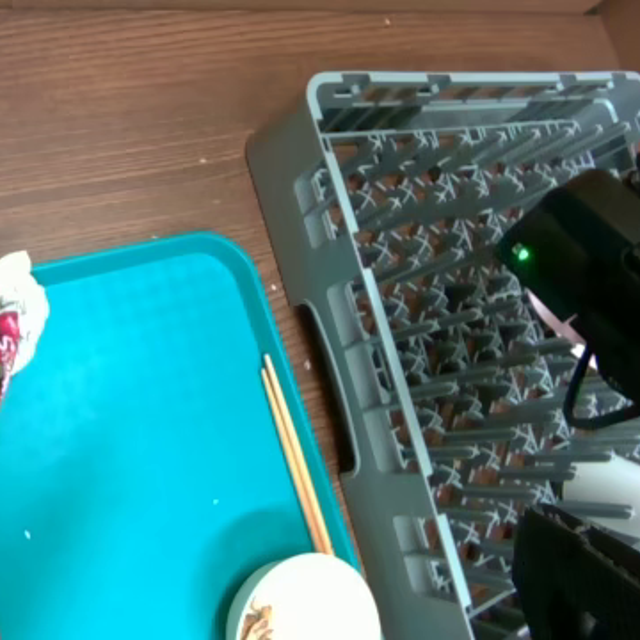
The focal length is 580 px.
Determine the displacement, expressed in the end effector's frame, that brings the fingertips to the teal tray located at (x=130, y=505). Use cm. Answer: 8.3 centimeters left, 24.0 centimeters down, 25.4 centimeters forward.
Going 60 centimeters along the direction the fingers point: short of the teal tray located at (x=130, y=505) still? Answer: No.
